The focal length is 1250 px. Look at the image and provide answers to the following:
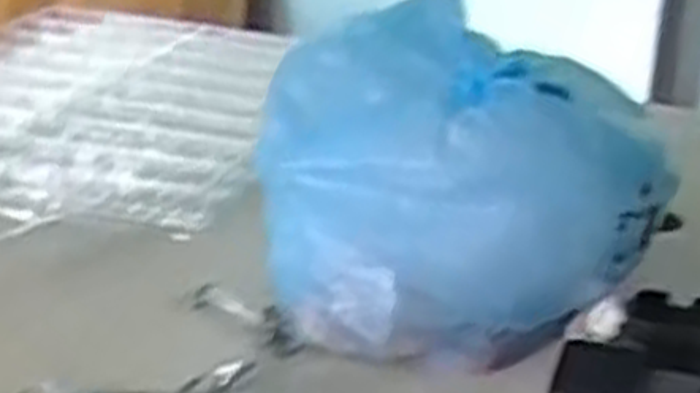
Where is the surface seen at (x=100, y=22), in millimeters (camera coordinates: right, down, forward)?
(-230, -161, 1175)

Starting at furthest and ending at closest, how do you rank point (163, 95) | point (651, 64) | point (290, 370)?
point (651, 64) > point (163, 95) > point (290, 370)

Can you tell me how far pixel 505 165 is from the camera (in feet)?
2.442

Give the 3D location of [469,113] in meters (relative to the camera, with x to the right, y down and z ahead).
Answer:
(0.073, -0.050, 0.753)

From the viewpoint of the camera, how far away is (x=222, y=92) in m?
1.029

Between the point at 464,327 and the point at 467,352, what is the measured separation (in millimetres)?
16

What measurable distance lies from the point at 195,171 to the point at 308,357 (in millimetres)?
196

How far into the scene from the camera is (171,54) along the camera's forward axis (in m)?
1.089

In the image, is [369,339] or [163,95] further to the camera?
[163,95]

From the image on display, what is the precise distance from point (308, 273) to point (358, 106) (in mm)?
123

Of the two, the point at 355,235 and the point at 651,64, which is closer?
the point at 355,235

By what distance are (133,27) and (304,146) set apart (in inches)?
16.03

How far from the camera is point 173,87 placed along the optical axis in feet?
3.364

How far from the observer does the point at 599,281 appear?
30.70 inches

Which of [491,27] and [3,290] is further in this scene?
[491,27]

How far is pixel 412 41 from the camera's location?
2.758ft

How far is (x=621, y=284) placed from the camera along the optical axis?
30.91 inches

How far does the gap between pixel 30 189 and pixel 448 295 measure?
30.4 centimetres

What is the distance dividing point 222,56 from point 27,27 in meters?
0.236

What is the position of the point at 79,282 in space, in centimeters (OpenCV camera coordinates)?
(-17.1, 5.5, 81.3)

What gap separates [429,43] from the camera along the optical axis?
84.0 centimetres

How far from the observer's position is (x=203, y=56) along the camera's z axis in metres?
1.091

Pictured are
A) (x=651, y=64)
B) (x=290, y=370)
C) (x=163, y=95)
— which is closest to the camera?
(x=290, y=370)
